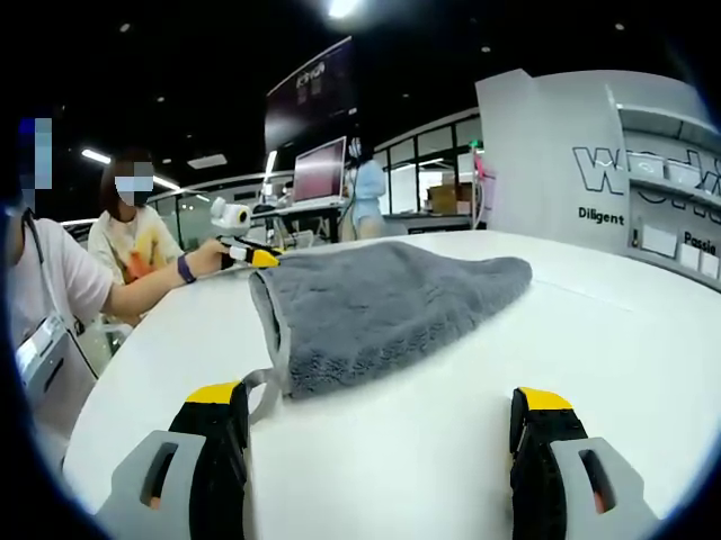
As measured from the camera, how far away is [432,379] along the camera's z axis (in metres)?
0.135

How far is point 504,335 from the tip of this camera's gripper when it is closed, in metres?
0.106

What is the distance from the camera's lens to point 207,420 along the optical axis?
2.42 inches

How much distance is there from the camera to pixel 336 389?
5.10 inches

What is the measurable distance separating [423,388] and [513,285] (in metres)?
0.177

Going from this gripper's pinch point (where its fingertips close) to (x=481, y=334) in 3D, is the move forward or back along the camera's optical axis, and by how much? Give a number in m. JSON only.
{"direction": "forward", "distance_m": 0.052}

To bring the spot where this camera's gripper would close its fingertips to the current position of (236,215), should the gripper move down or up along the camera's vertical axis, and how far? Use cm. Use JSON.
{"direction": "up", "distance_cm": 18.0}

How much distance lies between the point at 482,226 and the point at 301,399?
2.873 metres

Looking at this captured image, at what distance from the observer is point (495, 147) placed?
212.0 cm

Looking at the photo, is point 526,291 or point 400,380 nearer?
point 400,380

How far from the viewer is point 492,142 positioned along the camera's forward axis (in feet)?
6.950

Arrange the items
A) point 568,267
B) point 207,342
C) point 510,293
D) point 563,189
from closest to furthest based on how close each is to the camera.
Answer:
point 207,342 → point 510,293 → point 568,267 → point 563,189

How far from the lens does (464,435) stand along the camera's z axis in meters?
0.091

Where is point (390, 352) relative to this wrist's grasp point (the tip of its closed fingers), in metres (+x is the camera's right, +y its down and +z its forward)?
(-0.001, -0.010, 0.018)

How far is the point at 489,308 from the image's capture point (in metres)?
0.206

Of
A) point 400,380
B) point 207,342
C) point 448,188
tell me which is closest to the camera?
point 400,380

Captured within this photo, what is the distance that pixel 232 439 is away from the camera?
0.062 m

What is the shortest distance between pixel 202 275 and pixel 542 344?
551mm

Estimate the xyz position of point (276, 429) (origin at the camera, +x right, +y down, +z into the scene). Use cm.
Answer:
(-5.0, 7.6, 9.8)

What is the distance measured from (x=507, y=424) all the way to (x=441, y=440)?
1.43 inches

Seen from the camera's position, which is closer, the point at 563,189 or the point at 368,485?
the point at 368,485

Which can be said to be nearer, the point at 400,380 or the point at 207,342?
the point at 400,380

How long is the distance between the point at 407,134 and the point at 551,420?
16.273 ft

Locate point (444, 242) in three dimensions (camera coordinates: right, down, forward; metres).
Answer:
(0.201, -0.112, 0.663)

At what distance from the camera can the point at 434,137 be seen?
11.761 ft

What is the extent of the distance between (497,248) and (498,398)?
548 mm

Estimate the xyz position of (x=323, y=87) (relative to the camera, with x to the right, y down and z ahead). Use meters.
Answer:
(-0.176, -0.673, 0.609)
